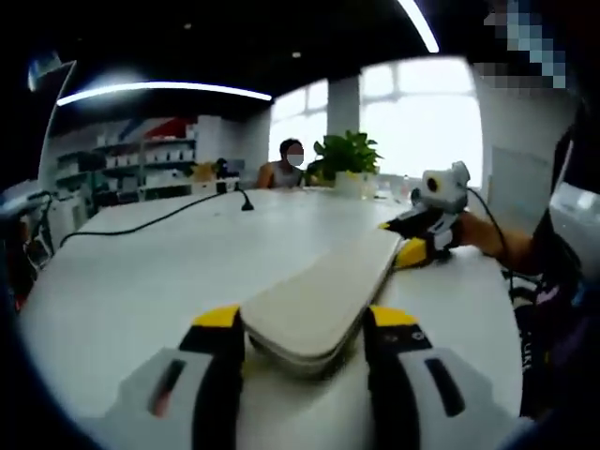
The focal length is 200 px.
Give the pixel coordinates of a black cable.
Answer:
(141, 225)

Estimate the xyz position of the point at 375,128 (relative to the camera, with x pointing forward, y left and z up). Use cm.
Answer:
(239.7, -97.9, 130.9)

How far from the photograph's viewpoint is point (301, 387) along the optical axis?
3.03 inches

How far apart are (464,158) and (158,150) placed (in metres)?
5.605

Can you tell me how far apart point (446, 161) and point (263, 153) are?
3886mm

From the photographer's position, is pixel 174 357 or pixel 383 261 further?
pixel 383 261

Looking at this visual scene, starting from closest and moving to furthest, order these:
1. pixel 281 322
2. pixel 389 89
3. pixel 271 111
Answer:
pixel 281 322
pixel 389 89
pixel 271 111

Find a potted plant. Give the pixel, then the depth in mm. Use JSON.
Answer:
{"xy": [349, 155], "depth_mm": 954}

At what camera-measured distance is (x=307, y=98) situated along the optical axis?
127.03 inches

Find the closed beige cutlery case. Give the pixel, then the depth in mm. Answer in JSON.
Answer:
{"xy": [323, 301], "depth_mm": 103}

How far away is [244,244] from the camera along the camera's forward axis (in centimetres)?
28.8

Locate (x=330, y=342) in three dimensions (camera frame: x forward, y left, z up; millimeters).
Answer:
(75, -11, -53)

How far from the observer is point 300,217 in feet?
1.607

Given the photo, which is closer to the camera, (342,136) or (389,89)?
(389,89)

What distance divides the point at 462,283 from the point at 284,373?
218mm

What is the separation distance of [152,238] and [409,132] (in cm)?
268.6

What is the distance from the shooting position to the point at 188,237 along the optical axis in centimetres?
29.7

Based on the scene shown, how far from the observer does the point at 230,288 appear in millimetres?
170

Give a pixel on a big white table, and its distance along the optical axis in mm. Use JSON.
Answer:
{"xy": [141, 272], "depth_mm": 165}

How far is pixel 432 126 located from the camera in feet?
5.992

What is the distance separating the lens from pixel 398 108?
81.87 inches
